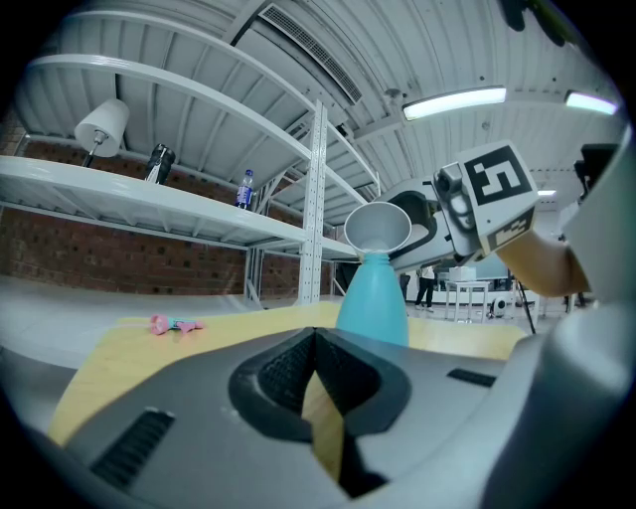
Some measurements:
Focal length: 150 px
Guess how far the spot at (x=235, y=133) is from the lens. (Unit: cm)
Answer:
I'd estimate 53.0 cm.
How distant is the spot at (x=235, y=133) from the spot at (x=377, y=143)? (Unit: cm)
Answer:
231.2 cm
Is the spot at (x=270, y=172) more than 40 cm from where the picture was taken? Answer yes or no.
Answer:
yes
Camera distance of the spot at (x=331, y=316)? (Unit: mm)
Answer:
Looks like 396 mm.
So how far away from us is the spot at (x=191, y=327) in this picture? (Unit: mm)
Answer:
The camera is 200 mm from the spot at (x=191, y=327).
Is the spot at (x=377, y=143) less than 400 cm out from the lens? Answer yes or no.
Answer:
yes
